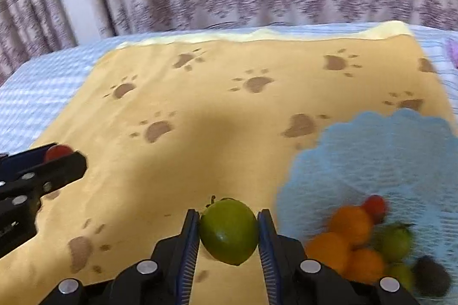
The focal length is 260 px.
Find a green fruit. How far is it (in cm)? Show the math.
Pixel: (229, 230)
Edges: (202, 211), (255, 250)
Size in the image = √((255 - 202)² + (250 - 211)²) = 66 px
Physical size ≈ 3.0 cm
Depth = focal length × physical size / size in the image = 260 × 3.0 / 66 = 11.8 cm
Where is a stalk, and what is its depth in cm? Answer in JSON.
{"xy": [396, 242], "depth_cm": 16.1}
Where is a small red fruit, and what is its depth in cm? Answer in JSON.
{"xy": [375, 204], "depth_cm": 19.3}
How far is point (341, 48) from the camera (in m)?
0.390
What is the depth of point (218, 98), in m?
0.374
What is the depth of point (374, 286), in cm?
6.5
